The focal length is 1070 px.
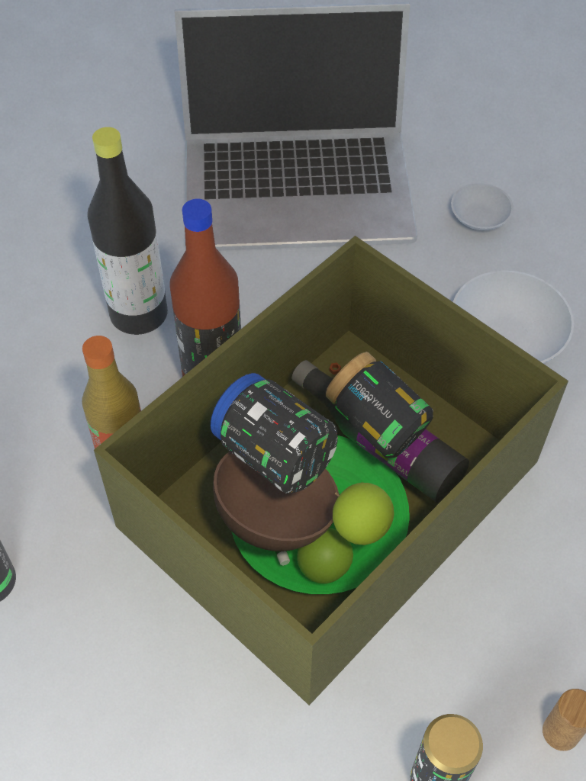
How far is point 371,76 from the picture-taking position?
150.5 cm

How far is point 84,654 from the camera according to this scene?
1132 mm

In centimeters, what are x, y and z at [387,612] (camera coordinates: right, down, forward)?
(10.0, 23.5, 112.6)

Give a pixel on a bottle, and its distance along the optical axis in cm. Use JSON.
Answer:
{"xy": [125, 242], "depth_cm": 122.7}

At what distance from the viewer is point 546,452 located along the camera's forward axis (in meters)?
1.27

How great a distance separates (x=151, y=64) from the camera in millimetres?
1670

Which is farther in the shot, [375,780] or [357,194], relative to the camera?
[357,194]

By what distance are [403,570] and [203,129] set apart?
0.78 metres

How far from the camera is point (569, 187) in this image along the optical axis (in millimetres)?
1523

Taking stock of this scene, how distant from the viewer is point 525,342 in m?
1.36

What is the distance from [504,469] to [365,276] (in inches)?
11.33

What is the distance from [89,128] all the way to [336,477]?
0.69m

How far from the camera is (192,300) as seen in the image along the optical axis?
1.15 meters

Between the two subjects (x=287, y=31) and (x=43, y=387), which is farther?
(x=287, y=31)

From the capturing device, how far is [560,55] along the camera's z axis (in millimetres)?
1687

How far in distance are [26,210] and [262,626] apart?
0.75 m

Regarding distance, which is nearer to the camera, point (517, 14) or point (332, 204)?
point (332, 204)

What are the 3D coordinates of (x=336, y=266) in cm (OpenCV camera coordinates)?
(5.0, -14.3, 123.3)
